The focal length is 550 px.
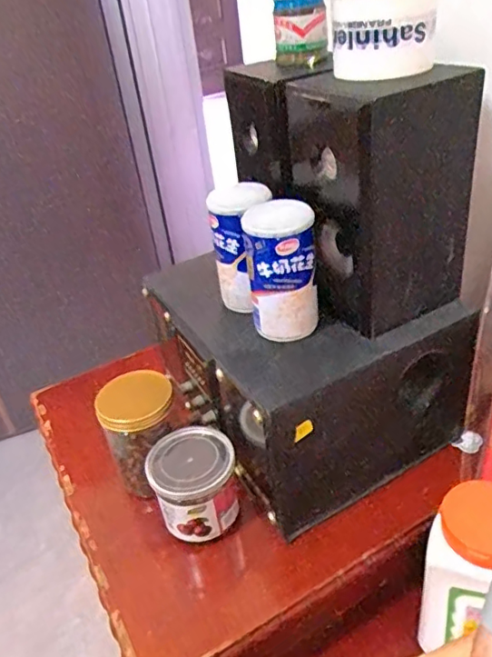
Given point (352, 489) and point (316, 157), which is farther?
point (352, 489)

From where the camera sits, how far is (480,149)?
571 millimetres

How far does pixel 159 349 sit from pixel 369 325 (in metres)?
0.420

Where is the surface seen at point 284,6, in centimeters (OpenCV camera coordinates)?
(3.9, -32.3, 55.2)

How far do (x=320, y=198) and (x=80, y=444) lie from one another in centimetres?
41.6

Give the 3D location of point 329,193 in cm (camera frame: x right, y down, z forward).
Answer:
(7.9, -12.9, 52.4)

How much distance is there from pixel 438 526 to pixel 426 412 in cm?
12.6

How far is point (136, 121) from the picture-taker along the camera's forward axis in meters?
1.716

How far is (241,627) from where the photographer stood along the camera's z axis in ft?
1.623

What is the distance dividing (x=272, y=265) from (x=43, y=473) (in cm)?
152.7

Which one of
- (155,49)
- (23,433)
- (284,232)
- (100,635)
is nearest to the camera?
(284,232)

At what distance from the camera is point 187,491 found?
530mm

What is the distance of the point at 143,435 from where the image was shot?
2.011 ft

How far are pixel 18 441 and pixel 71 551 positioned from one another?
0.524 metres

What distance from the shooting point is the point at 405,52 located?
1.490 ft

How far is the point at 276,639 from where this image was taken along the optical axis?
57.6 centimetres

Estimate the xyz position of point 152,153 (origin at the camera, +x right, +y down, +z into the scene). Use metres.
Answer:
(-0.309, -0.577, 1.817)

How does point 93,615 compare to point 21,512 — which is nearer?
point 93,615

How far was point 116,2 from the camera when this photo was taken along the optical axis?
1.499m

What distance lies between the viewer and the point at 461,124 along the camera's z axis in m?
0.463

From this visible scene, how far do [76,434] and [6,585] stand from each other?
1066 mm

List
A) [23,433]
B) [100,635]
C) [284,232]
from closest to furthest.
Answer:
[284,232] < [100,635] < [23,433]

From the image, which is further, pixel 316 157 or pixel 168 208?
pixel 168 208
